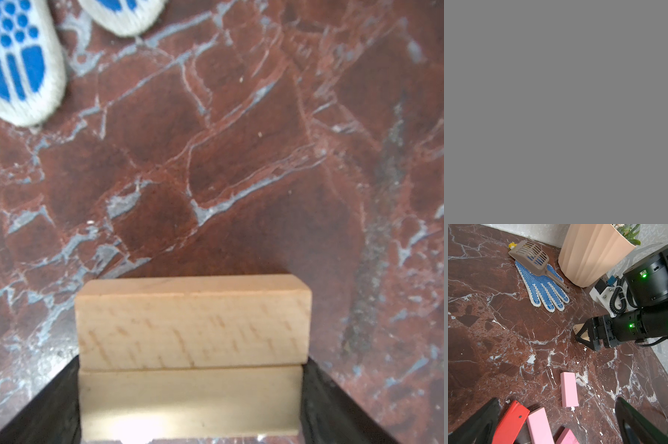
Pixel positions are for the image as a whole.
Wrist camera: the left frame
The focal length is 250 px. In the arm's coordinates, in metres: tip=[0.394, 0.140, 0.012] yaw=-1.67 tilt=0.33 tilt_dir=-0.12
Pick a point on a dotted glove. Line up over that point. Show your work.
Dotted glove: pixel (6, 67)
Where the gripper would land: (185, 366)
Offset right in the image ≈ -0.054 m
Offset up in the image ≈ 0.096 m
Image right, in the arm's axes = (cos(yaw), sin(yaw)) = (cos(-1.67), sin(-1.67)) = (-0.099, -0.995)
Image up, in the arm's axes = (-sin(yaw), cos(yaw)) = (0.995, -0.099)
Move = offset right × image right + offset up × image up = -0.054 × (-0.099, -0.995) + 0.096 × (0.995, -0.099) = (0.101, 0.044) m
Goal = tip + move = (0.394, 0.140) + (0.101, 0.044) = (0.495, 0.184) m
Length of the move = √(0.101² + 0.044²) = 0.110 m
Lined up to begin with (within 0.02 m)? 0.110 ≥ 0.02, so no
